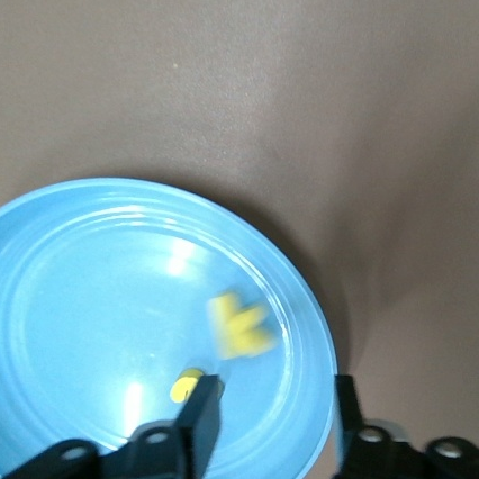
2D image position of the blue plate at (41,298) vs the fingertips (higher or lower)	Higher.
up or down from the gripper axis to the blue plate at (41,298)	Up.
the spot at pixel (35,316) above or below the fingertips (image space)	Above.
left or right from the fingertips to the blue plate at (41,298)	Left.
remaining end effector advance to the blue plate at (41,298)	0.059 metres.
